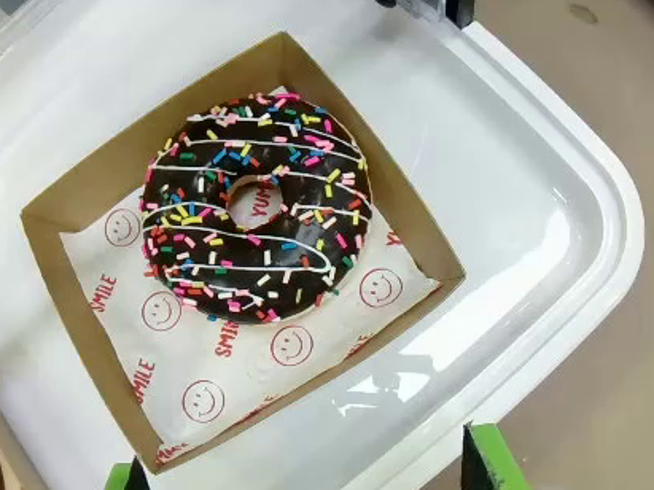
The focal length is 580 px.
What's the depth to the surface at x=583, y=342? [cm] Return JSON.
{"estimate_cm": 23.5}
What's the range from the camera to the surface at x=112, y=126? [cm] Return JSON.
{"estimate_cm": 26.8}
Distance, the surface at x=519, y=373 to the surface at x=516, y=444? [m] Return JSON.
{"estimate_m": 0.042}
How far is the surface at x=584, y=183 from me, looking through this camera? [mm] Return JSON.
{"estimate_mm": 224}
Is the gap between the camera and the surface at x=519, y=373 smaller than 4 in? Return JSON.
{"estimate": false}
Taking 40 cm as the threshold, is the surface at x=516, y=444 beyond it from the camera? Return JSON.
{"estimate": false}
